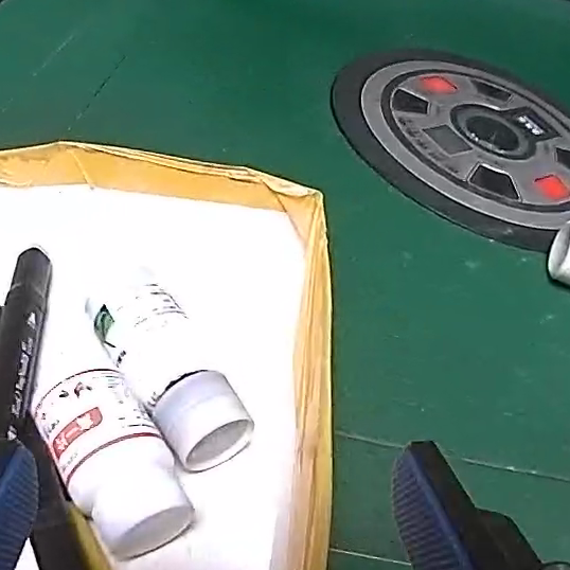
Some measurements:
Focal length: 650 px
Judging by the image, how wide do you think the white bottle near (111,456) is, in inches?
Probably around 1.3 in.

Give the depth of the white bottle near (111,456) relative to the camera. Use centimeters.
Its depth is about 18.3 cm.

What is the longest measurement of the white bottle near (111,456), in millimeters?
60 mm.

